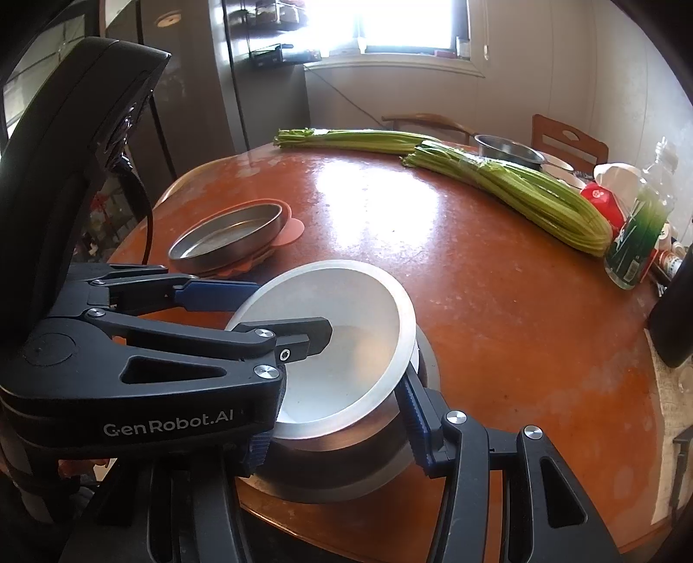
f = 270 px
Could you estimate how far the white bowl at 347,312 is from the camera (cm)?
Its depth is about 16.4 cm.
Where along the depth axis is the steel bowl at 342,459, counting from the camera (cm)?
11.5 cm from the camera.
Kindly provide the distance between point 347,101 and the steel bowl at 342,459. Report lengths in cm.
Somewhere around 151.2 cm.
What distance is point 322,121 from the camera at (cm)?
Close to 126.1 cm.
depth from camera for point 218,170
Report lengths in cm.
Roughly 55.5 cm.
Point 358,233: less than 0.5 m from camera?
Yes.
